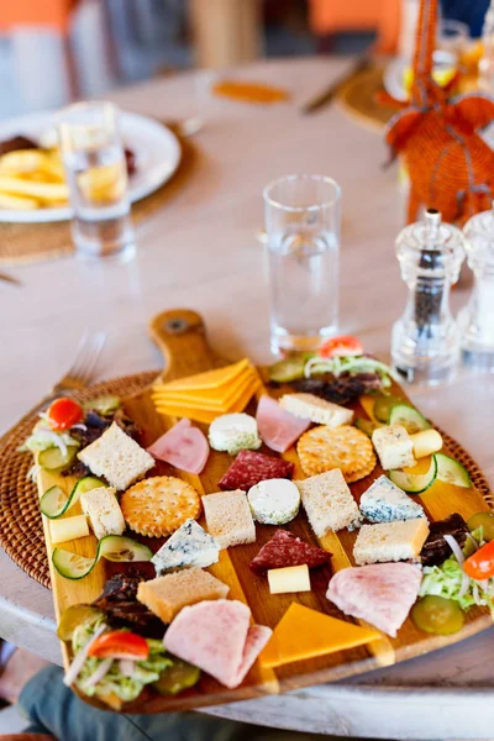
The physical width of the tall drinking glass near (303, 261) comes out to 5.7 cm.
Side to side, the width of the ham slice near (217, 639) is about 5.6 cm.
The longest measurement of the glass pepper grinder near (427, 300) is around 13.5 cm.
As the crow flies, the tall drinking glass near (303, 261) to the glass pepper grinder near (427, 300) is 12.5 cm.
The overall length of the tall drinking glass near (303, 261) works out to 14.5 cm.
